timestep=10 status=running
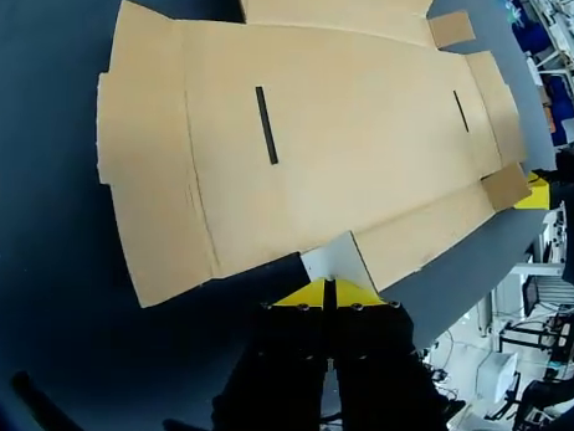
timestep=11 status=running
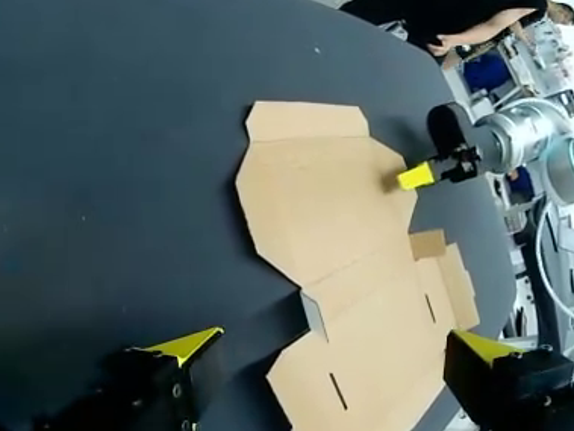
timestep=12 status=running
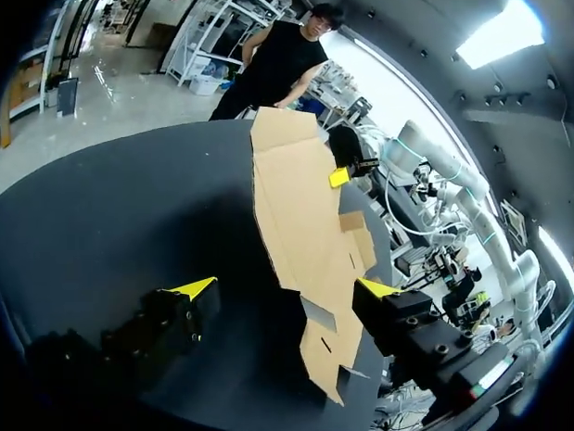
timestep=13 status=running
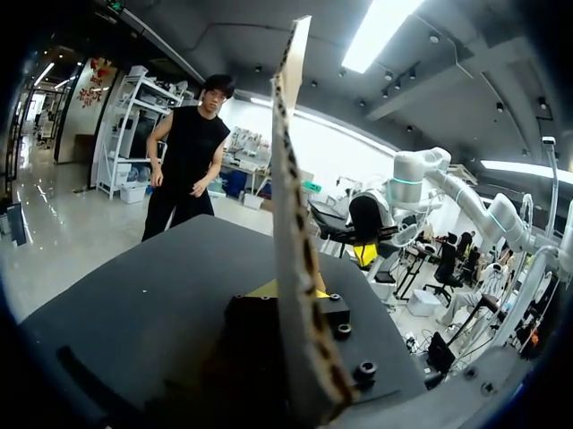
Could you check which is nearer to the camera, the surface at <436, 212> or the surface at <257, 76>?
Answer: surface at <257, 76>
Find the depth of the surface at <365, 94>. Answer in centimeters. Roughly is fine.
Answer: 344
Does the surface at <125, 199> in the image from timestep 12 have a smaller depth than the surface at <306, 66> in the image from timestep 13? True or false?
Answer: true
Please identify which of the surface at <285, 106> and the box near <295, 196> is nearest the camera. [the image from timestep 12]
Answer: box near <295, 196>
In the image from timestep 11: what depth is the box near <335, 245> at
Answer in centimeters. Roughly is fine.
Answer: 31
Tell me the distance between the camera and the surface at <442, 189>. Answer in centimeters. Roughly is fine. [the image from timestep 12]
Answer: 118
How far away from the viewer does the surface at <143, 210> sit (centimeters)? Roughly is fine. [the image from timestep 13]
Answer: 203
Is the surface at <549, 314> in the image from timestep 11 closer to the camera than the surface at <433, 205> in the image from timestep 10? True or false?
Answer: false
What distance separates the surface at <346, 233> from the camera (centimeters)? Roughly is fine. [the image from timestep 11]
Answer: 33
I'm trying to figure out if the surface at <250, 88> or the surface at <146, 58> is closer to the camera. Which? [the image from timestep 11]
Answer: surface at <146, 58>
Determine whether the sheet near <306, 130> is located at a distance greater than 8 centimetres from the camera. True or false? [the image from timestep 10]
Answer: true
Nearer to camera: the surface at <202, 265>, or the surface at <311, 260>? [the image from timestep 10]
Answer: surface at <202, 265>
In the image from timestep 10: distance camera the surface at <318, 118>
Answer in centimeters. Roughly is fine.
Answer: 14
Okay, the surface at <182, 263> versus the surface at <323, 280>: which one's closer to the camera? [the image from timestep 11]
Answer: surface at <182, 263>
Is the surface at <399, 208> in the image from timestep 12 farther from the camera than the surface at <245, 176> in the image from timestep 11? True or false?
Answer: true
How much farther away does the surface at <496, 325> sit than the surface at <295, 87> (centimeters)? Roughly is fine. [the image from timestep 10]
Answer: 120
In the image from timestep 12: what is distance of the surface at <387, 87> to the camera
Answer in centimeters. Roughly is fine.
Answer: 334
